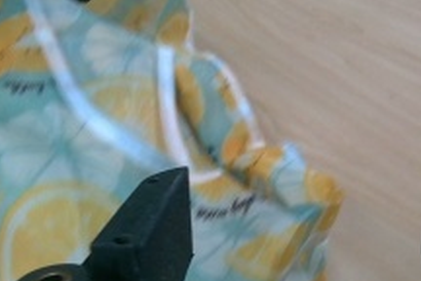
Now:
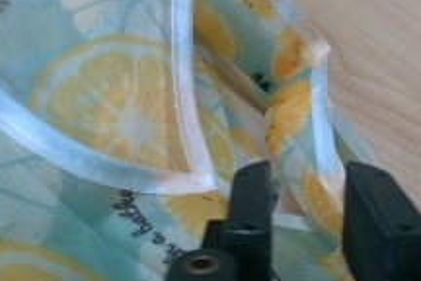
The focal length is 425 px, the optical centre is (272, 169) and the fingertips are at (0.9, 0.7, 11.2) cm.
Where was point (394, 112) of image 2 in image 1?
[318, 162]
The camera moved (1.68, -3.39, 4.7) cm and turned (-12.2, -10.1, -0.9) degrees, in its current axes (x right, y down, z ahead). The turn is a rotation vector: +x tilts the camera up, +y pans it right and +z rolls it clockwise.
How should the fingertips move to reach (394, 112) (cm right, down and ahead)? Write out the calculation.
Match in image 1: (318, 162)
Lens distortion: small
With the camera's turn undone = (318, 162) rotated by (12.2, 10.1, 0.9) degrees = (400, 69)
Shift in y = 69 - 112 = -43 px
Pixels from centre = 69 - 169 = -100 px
Depth = (focal length × move down - pixels from centre × move ahead) / shift = (425 × (-3.39) - (-100) × 4.7) / (-43) = (-1440.75 - (-470)) / (-43) = -970.75 / (-43) = 22.6 cm
Right of the camera = (x - centre x) × depth / focal length = (394 - 272) × 22.6 / 425 = 6.5 cm
Down from the camera = (y - centre y) × depth / focal length = (112 - 169) × 22.6 / 425 = -3.0 cm
Offset = (right, down, depth) - fingertips = (6.5, -3.0, 22.6) - (0.9, 0.7, 11.2) = (5.6, -3.7, 11.4) cm
Would the fingertips close on that exact spot? no
